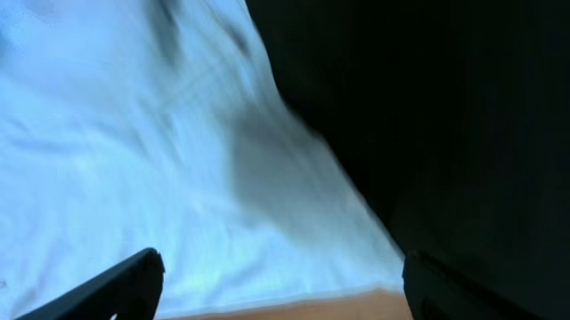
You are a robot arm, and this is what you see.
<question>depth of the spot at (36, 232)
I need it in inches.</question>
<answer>10.7 in</answer>
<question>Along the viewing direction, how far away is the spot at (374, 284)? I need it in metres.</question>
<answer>0.220 m</answer>
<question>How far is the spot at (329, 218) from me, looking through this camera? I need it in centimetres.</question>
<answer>19.8 cm</answer>
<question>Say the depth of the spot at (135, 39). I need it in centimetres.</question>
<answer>16.8 cm</answer>
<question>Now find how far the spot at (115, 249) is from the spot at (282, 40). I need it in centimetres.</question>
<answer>23.9 cm</answer>
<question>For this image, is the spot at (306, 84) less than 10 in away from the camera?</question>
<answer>yes</answer>
